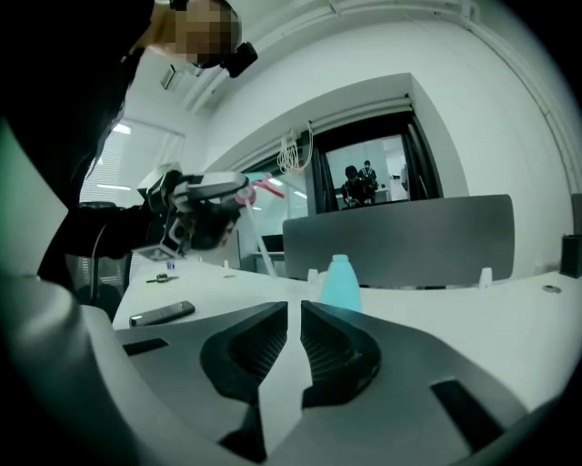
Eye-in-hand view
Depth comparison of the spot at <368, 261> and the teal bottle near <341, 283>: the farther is the spot at <368, 261>.
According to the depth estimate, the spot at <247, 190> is 185 millimeters from the camera.
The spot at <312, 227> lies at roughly 478 millimeters from the camera.
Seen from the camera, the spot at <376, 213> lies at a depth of 352 millimeters.
